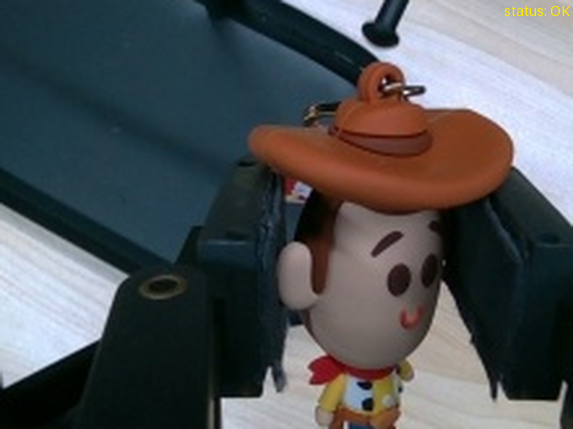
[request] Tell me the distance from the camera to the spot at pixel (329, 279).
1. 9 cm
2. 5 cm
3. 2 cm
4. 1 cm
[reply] 1
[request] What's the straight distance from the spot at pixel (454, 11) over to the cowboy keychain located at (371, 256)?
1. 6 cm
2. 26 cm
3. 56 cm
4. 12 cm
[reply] 2
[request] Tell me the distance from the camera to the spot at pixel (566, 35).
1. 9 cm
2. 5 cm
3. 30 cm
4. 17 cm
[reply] 3
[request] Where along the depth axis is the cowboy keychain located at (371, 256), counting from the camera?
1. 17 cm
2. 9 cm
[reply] 2
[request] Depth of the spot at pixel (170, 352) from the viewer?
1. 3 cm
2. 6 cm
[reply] 2
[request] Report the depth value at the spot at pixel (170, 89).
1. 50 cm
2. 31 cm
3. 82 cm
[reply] 2
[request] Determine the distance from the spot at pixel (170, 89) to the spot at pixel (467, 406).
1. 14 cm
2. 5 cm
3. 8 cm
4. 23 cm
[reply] 4
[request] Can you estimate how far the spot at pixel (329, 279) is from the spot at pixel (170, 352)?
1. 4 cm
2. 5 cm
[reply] 1
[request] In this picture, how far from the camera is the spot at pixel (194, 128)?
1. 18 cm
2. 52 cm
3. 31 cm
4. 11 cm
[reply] 3
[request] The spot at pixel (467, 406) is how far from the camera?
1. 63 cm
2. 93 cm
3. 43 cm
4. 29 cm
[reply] 4
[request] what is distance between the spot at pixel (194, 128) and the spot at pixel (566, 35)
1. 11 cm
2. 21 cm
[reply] 2
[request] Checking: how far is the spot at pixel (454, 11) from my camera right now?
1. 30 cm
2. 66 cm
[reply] 1
